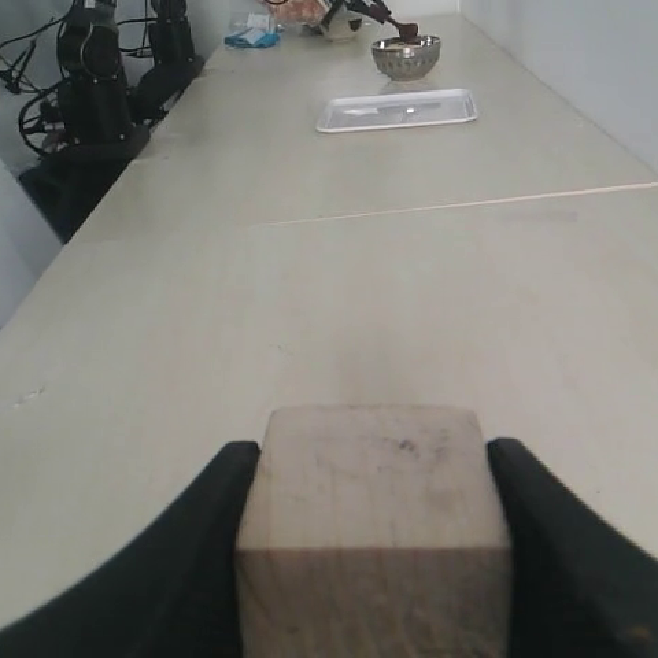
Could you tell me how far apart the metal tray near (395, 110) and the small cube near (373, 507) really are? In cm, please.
Approximately 112.1 cm
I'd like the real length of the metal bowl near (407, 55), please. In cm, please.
Approximately 12.6 cm
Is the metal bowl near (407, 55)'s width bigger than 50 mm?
Yep
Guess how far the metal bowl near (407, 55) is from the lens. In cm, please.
Approximately 130.1 cm
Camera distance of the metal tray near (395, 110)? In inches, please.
Approximately 45.5 in
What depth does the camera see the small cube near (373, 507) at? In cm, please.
Approximately 9.4 cm
